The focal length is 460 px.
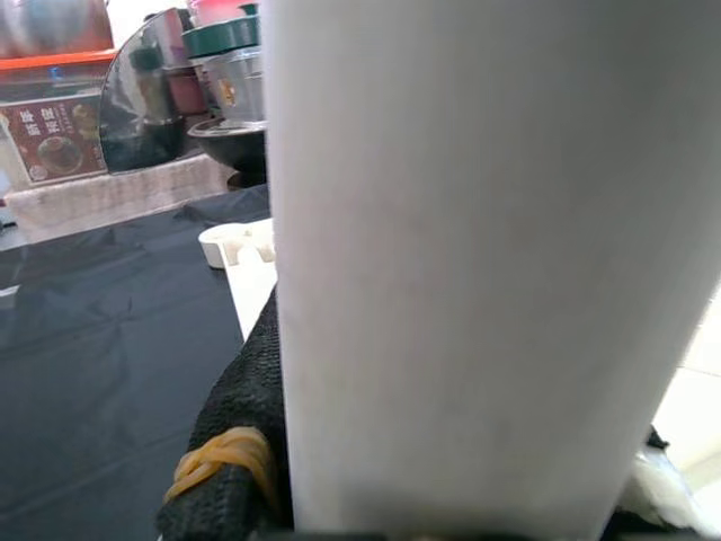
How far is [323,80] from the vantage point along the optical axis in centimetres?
4.7

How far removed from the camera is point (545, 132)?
1.72 inches

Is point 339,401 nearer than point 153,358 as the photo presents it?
Yes

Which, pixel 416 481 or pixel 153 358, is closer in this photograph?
pixel 416 481

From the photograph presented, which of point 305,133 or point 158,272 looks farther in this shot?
point 158,272

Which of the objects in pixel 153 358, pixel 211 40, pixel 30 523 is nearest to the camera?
pixel 30 523

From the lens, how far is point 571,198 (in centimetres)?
4.5

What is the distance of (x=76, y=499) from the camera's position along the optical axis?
0.835ft

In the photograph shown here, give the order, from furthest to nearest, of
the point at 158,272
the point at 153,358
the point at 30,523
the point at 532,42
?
the point at 158,272 → the point at 153,358 → the point at 30,523 → the point at 532,42

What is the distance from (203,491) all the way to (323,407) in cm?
2.2

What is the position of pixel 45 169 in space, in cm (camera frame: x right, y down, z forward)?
(-75.4, -22.4, 109.4)

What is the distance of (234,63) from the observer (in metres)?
0.885

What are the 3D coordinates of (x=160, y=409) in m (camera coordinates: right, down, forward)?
(-0.137, 0.101, 0.313)

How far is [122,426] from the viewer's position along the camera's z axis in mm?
301

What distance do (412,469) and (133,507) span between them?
248 mm

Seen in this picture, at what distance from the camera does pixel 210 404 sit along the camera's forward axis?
71 millimetres

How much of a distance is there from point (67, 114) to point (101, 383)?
983 mm

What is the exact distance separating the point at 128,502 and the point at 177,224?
0.475 meters

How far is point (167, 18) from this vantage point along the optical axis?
1.154m

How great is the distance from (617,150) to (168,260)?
0.561 metres

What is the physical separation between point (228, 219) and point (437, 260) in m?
0.644

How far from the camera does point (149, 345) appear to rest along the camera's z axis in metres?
0.387

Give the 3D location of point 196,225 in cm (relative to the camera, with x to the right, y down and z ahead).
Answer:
(-23.1, -5.3, 64.6)
